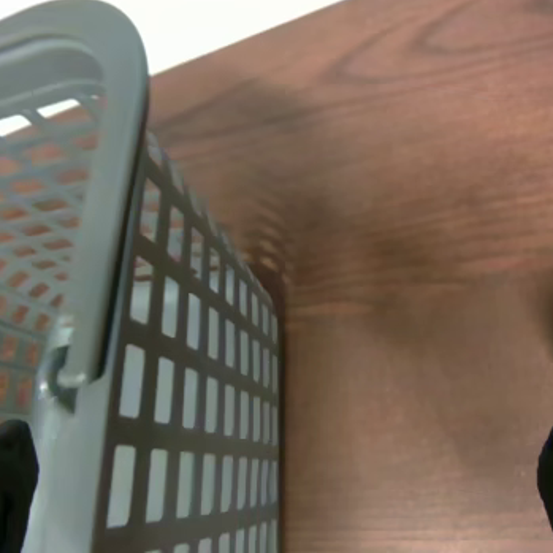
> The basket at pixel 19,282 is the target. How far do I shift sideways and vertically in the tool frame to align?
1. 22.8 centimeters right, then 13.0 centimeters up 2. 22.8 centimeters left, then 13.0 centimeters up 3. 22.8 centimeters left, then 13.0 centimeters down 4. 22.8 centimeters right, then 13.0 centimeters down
3. 22.8 centimeters left, then 13.0 centimeters down
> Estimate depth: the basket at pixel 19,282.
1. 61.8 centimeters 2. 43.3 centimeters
2. 43.3 centimeters
